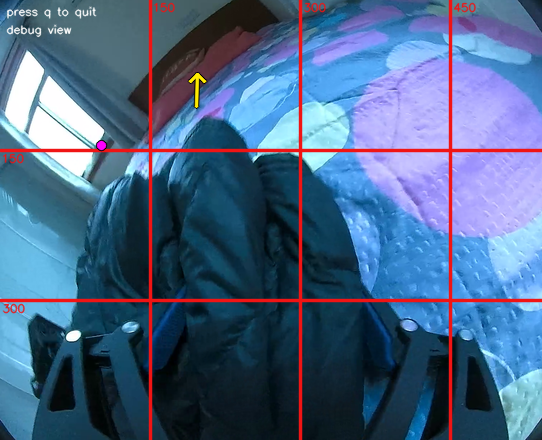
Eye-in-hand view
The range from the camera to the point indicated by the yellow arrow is 1.03 m.
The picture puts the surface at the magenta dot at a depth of 1.61 m.
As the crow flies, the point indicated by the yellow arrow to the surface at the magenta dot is 1.36 m.
